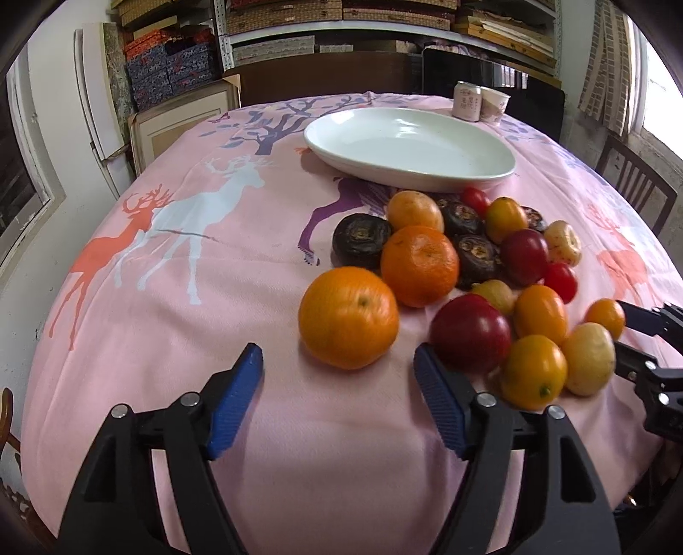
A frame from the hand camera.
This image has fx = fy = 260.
Measured from the camera, the closer of the empty white oval plate at [409, 145] and the point at [254, 402] is the point at [254, 402].
The large orange at [347, 318] and the empty white oval plate at [409, 145] are 29.0 centimeters apart.
From the viewpoint of this photo, the large orange at [347, 318] is 10.3 centimeters away.
The point at [480, 416] sits 6.5 centimeters from the camera.
The distance between the lens and the point at [198, 172] is 28.3 centimeters.
The estimated depth of the point at [222, 432] from the camera is 6.7 centimeters.
Comparing the point at [450, 237] and the point at [334, 501], the more distant object is the point at [450, 237].
From the viewpoint of this photo, the point at [381, 418] is 10.6 centimeters away.
